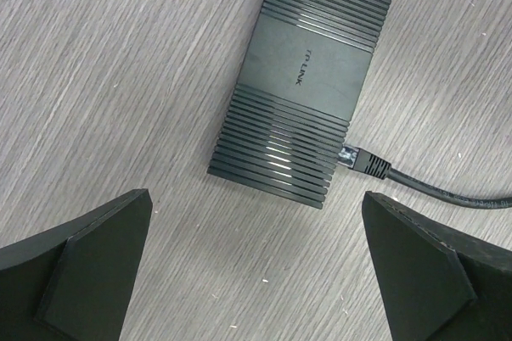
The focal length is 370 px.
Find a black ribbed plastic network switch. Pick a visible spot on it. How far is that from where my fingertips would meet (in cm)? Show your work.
Where the fingertips would meet: pixel (254, 199), depth ~ 14.9 cm
Black ribbed plastic network switch: pixel (326, 4), depth ~ 19.3 cm
Ahead = object depth - fingertip depth = 19.3 - 14.9 = 4.4 cm
Right of the fingertips ~ 3.7 cm
Down from the fingertips ~ -9.7 cm
Straight-line distance = sqrt(ahead**2 + right**2 + down**2) = sqrt(4.4**2 + 3.7**2 + (-9.7)**2) = 11.3 cm
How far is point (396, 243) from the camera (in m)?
0.112
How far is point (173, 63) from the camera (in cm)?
21.4
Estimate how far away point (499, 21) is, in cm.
22.6
